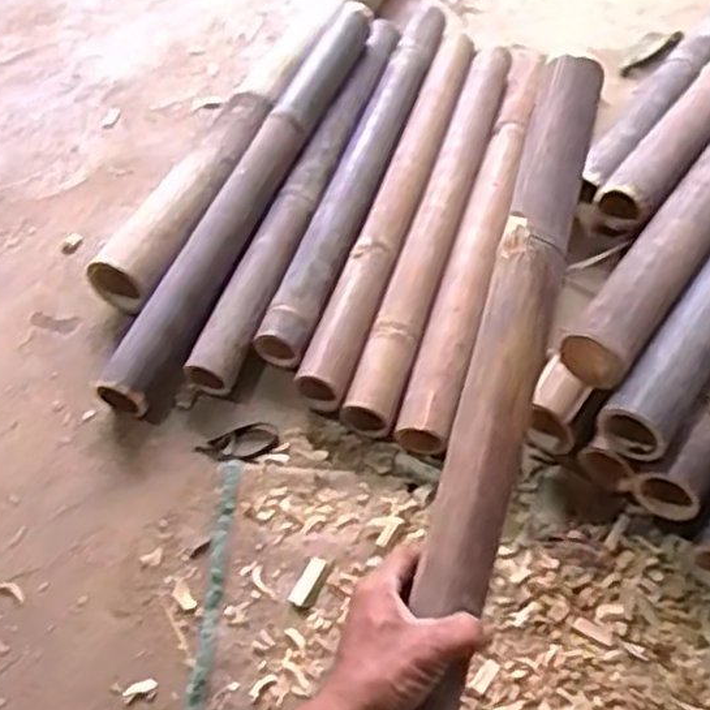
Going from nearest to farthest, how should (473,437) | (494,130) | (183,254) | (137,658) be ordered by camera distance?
1. (473,437)
2. (137,658)
3. (183,254)
4. (494,130)

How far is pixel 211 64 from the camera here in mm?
1212

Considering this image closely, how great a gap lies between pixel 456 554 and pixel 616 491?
0.961 ft

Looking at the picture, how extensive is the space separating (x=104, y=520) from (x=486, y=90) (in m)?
0.745

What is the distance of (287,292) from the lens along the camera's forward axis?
2.959 ft

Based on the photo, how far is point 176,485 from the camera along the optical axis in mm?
811

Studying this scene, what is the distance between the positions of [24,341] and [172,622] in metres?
0.362

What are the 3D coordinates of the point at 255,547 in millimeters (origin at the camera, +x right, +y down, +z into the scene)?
(-92, 179, 769)

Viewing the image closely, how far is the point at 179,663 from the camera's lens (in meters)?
0.709

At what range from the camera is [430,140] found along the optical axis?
1066 mm

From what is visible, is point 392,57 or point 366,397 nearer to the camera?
point 366,397

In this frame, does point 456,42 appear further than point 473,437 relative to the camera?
Yes

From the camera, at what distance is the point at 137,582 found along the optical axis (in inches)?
29.64

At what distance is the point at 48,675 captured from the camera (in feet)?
2.304

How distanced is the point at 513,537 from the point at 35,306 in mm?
576

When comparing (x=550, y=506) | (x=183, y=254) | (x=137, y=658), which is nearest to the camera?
(x=137, y=658)

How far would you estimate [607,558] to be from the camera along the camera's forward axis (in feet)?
2.510

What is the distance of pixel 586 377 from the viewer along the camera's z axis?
2.465 ft

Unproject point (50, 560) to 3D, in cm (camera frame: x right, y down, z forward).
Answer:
(-28.1, 19.0, 76.6)

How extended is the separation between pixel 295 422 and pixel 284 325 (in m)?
0.104

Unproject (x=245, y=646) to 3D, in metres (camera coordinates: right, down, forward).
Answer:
(-0.095, 0.253, 0.717)

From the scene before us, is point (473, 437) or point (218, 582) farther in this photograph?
point (218, 582)

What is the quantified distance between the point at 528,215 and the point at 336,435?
11.93 inches
